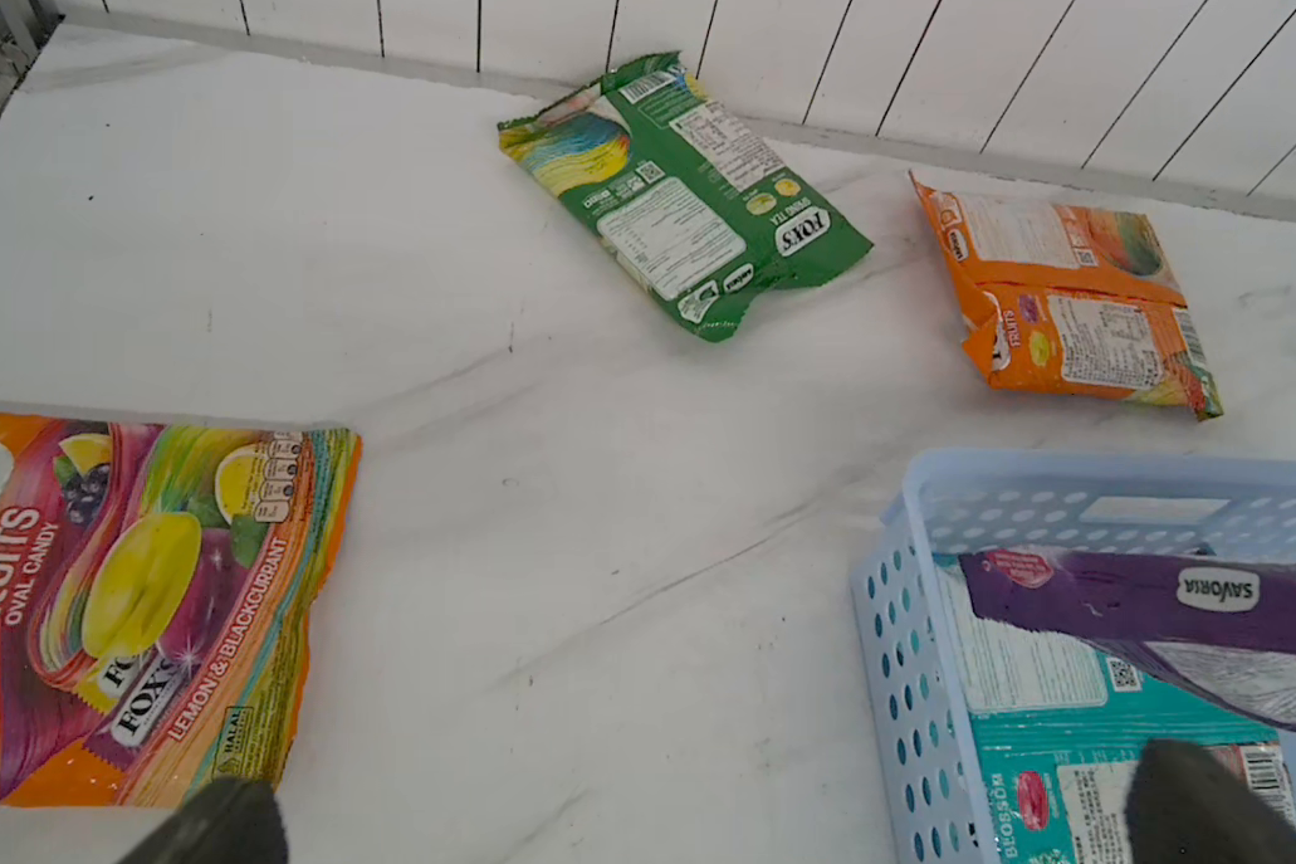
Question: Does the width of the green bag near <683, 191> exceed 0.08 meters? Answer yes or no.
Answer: Yes

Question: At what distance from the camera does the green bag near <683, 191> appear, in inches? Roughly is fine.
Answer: Around 18 inches

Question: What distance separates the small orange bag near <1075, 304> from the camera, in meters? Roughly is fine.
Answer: Around 0.46 meters

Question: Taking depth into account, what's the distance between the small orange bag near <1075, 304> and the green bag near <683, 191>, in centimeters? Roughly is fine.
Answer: Around 22 centimeters

